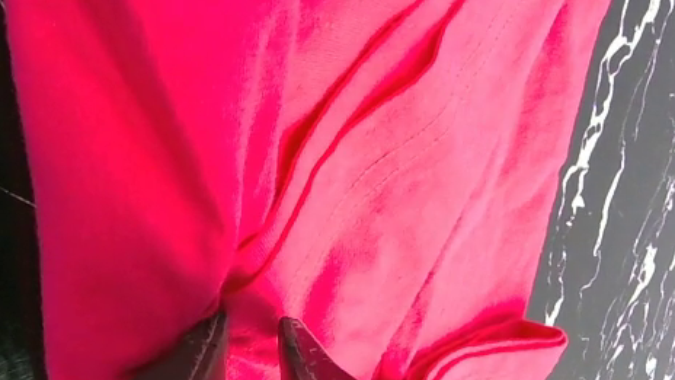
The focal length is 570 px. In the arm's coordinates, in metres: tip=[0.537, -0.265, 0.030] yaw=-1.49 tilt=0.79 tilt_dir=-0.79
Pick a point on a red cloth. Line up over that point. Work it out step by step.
Red cloth: at (300, 105)
Going straight down, the gripper lands at: (246, 325)
Offset right in the picture ≈ 0.020 m
Offset up in the picture ≈ 0.055 m
Picture right, in the arm's axes = (cos(yaw), sin(yaw)) = (cos(-1.49), sin(-1.49)) = (0.081, -0.997)
Picture up, in the arm's axes = (-sin(yaw), cos(yaw)) = (0.997, 0.081)
Move = offset right × picture right + offset up × picture up = 0.020 × (0.081, -0.997) + 0.055 × (0.997, 0.081) = (0.056, -0.015) m
Target = tip + move = (0.537, -0.265) + (0.056, -0.015) = (0.593, -0.280) m
Length of the move = √(0.056² + (-0.015)²) = 0.058 m
Lined up before moving (within 0.02 m)? 0.058 ≥ 0.02, so no
